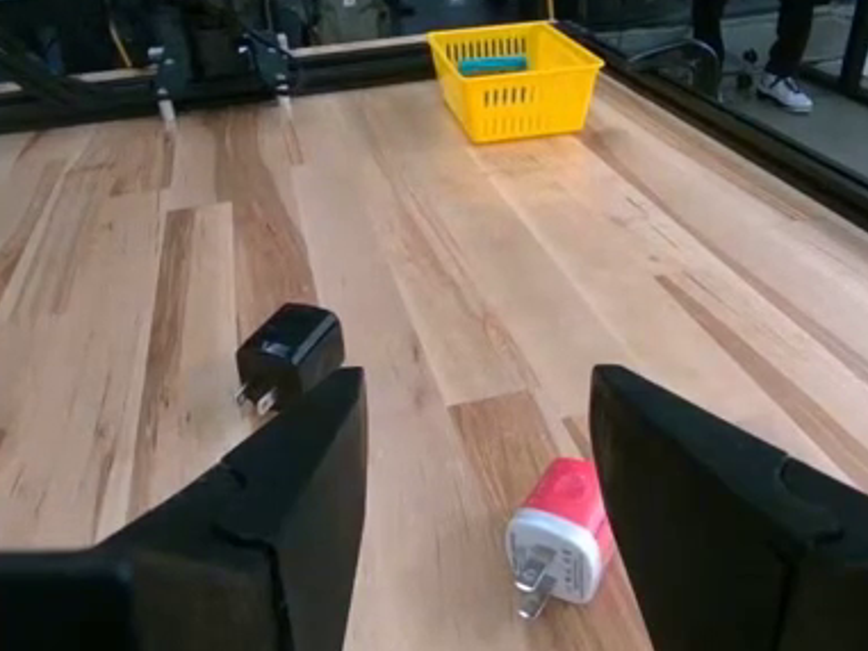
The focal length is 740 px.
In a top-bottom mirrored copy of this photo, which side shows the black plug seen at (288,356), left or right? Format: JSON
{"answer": "left"}

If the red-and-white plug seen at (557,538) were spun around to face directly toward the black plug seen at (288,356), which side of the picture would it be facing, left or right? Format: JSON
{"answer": "left"}

